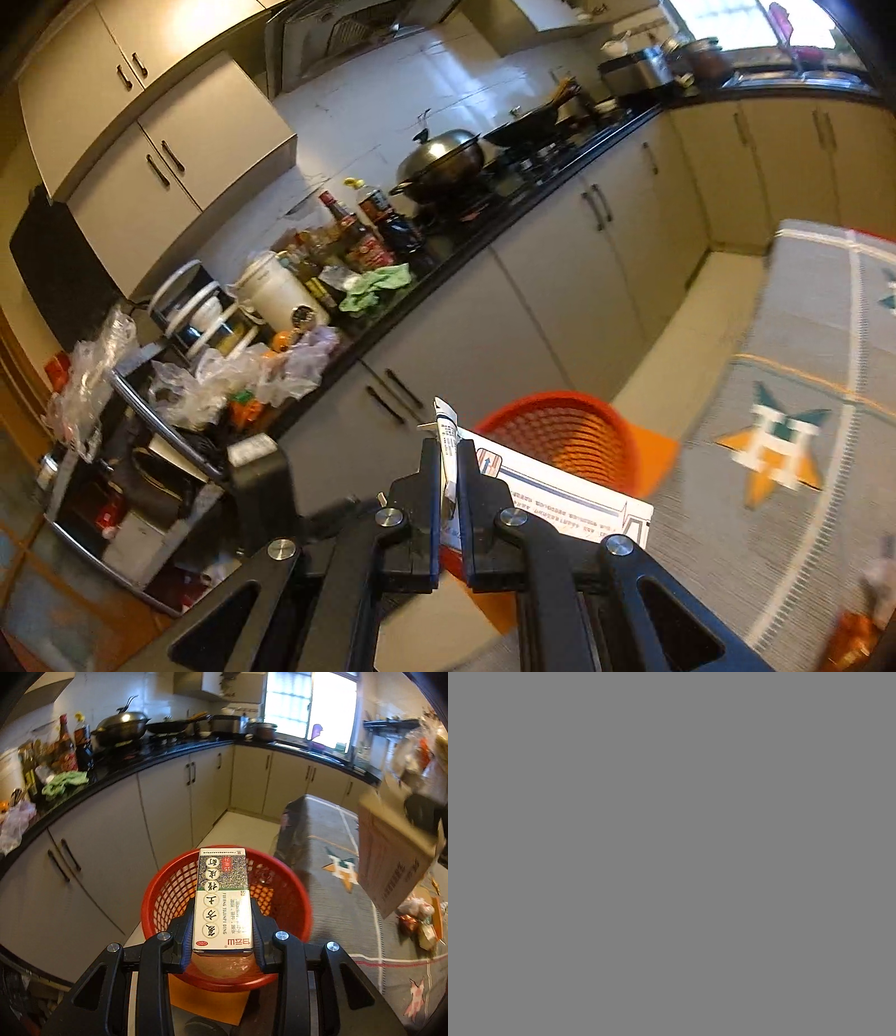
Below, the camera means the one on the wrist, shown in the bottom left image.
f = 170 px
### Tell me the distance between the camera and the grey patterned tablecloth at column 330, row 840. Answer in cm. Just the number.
32.0

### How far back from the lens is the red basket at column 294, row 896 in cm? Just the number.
21.5

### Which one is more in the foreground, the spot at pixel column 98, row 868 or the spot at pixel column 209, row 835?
spot at pixel column 98, row 868

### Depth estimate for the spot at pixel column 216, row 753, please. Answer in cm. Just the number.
109.6

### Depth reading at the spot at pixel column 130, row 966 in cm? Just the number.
6.0

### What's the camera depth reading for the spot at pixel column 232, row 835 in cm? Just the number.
151.1

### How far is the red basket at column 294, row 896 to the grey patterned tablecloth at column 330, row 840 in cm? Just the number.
19.5

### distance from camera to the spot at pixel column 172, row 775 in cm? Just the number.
74.8

